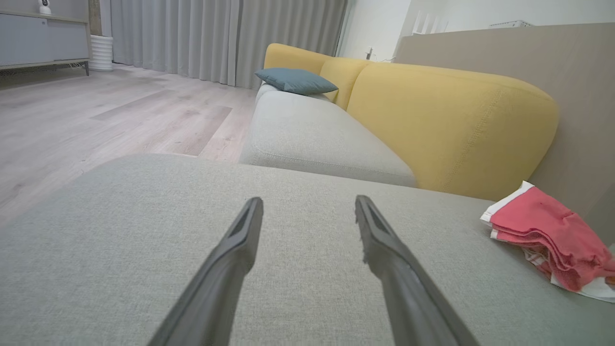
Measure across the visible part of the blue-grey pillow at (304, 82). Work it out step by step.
True span: about 64.6 cm
Edge pixels: (255, 72), (337, 89)
Apparent span = sqrt((337 - 255)^2 + (89 - 72)^2) = 84 px
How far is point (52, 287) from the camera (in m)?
0.188
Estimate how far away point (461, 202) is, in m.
0.528
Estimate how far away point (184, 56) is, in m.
3.223
